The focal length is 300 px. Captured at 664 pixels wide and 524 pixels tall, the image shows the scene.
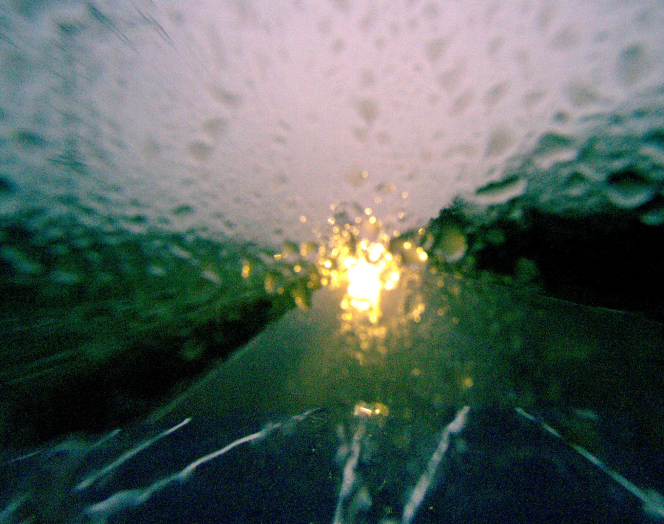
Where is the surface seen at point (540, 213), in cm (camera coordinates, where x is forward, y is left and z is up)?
(1505, -1158, 266)

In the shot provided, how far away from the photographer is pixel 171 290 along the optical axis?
28.5 m

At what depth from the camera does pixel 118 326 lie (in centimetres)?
1497

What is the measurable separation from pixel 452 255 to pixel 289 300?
26.6 metres

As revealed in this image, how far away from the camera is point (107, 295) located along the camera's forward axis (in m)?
26.1

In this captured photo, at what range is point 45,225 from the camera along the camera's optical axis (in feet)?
81.2

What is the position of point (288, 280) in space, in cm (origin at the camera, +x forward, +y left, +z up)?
(3268, 421, -199)

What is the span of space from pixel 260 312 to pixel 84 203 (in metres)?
23.5

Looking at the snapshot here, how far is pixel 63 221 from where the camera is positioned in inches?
969

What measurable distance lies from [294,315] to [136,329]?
26.3 ft

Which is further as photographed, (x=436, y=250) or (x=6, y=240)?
(x=6, y=240)

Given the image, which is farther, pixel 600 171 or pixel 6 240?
pixel 6 240

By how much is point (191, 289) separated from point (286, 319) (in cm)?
2259

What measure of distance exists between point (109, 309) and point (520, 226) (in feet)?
82.2

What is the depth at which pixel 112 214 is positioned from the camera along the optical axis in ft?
91.8

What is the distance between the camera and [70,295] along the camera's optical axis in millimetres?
27385

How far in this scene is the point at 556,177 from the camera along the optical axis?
606 inches

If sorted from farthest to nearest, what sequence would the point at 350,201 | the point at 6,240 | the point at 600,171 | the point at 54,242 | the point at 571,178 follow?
the point at 6,240 → the point at 350,201 → the point at 54,242 → the point at 600,171 → the point at 571,178

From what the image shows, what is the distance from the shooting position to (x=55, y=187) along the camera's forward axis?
988 inches

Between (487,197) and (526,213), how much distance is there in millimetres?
15920

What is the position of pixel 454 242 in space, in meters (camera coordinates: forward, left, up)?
(33.20, -14.58, 2.31)

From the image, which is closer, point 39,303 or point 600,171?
point 600,171

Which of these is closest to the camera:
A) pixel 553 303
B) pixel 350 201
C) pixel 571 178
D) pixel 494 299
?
pixel 553 303
